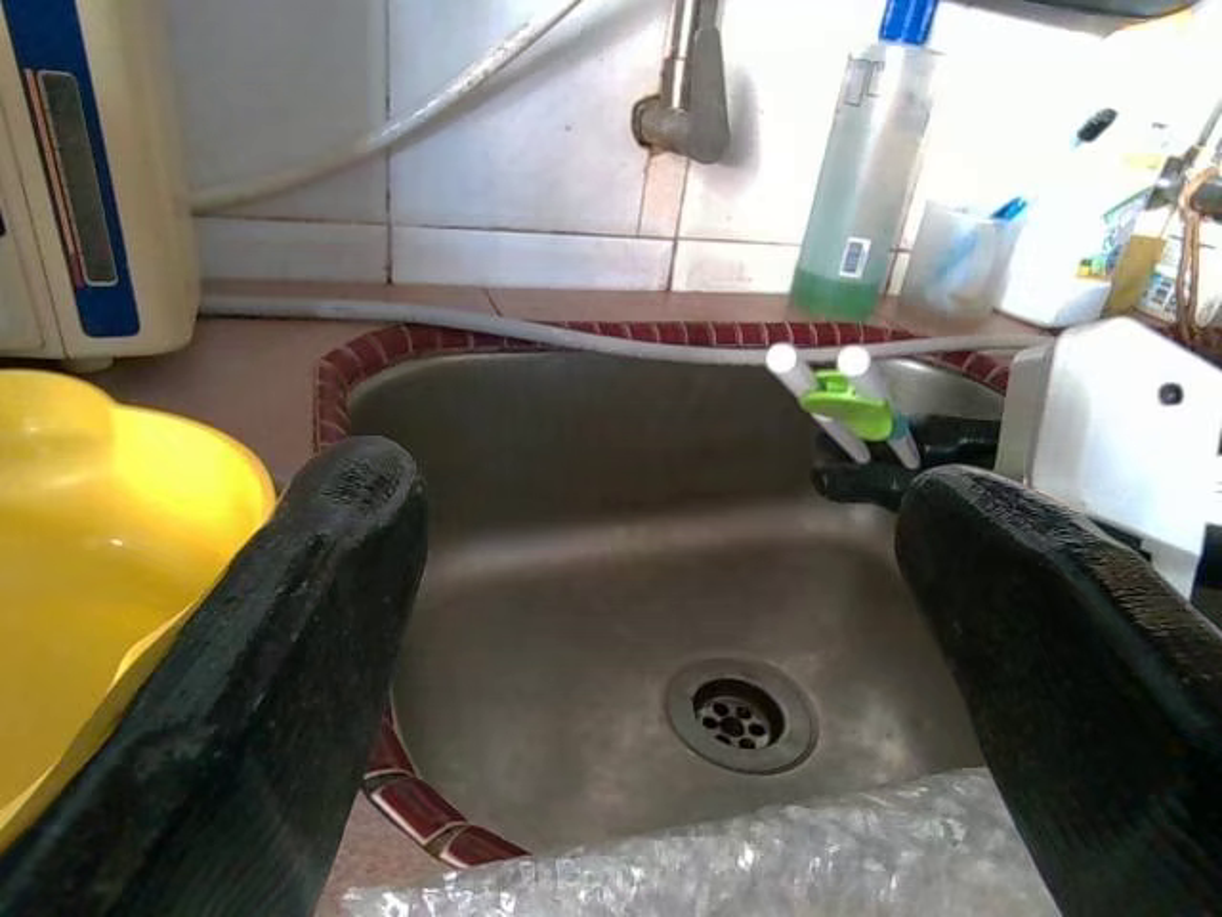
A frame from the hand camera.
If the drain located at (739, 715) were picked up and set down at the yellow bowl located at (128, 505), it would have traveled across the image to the left.
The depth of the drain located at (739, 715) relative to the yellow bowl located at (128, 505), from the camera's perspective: farther.
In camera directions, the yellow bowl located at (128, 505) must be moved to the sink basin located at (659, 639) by 0.152 metres to the right, 0.100 metres down and 0.272 metres forward.
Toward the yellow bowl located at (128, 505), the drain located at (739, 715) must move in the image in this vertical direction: up.
